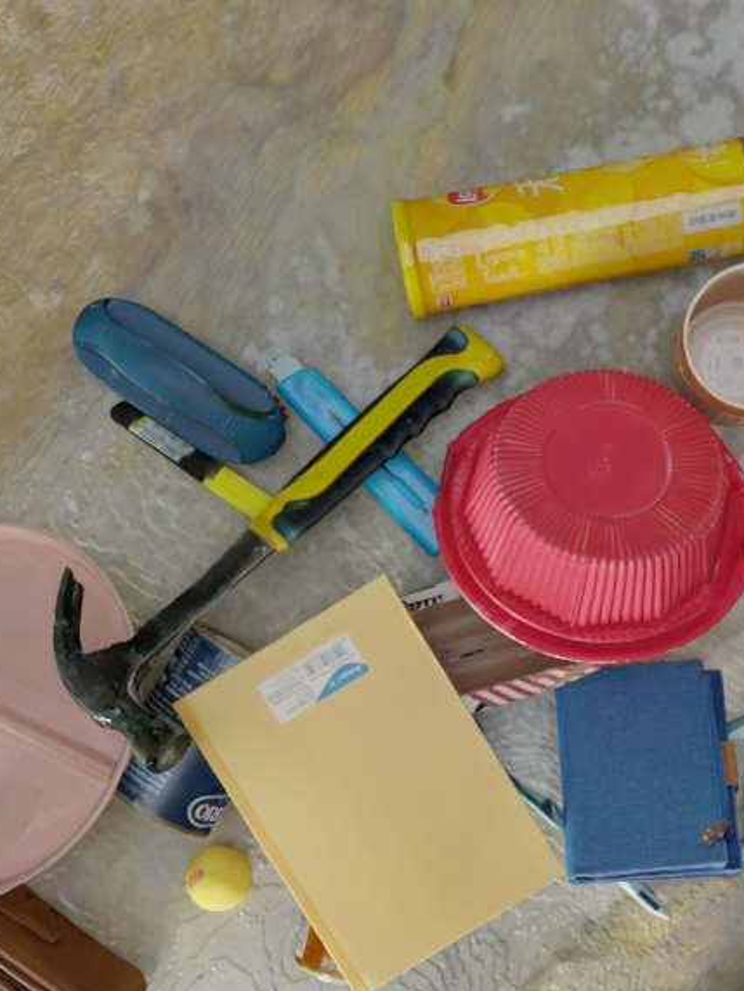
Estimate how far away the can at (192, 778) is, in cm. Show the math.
Opposite edges: (225, 636), (163, 824)
Actual size parallel to the image plane ≈ 11.9 cm
Size in the image = sqrt((225 - 163)^2 + (824 - 636)^2) = 198 px
Focal length ≈ 1590 px
Distance from the camera = focal length * actual size / size in the image = 1590 * 11.9 / 198 = 95.6 cm
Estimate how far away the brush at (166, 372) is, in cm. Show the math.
Opposite edges: (79, 315), (279, 448)
Actual size parallel to the image plane ≈ 14.4 cm
Size in the image = sqrt((279 - 79)^2 + (448 - 315)^2) = 240 px
Distance from the camera = focal length * actual size / size in the image = 1590 * 14.4 / 240 = 95.4 cm
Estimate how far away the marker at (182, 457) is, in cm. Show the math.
Opposite edges: (114, 405), (262, 509)
Actual size parallel to the image plane ≈ 11.2 cm
Size in the image = sqrt((262 - 114)^2 + (509 - 405)^2) = 181 px
Distance from the camera = focal length * actual size / size in the image = 1590 * 11.2 / 181 = 98.4 cm
